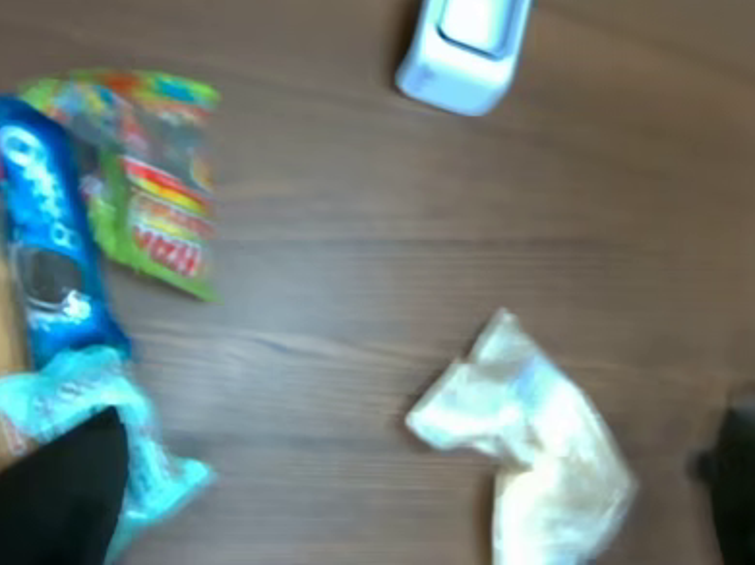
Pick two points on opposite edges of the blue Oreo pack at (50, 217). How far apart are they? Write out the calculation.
Actual size ≈ 16.7 cm
Edges: (24, 102), (80, 348)
Apparent size = √((80 - 24)² + (348 - 102)²) = 252 px
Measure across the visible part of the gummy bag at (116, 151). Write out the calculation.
Actual size ≈ 12.9 cm
Edges: (114, 259), (119, 71)
Apparent size = √((119 - 114)² + (259 - 71)²) = 188 px
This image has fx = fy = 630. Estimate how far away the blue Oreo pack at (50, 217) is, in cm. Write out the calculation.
Depth = focal length · actual size / apparent size = 630 · 16.7 / 252 = 41.8 cm
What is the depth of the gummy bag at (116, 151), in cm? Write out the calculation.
Depth = focal length · actual size / apparent size = 630 · 12.9 / 188 = 43.2 cm
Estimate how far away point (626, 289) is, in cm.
61.7
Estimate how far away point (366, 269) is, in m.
0.51
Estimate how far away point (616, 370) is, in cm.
58.3
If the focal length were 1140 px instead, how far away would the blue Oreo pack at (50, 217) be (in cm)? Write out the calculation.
Depth = focal length · actual size / apparent size = 1140 · 16.7 / 252 = 75.5 cm
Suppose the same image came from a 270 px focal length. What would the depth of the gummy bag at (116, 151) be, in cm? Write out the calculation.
Depth = focal length · actual size / apparent size = 270 · 12.9 / 188 = 18.5 cm
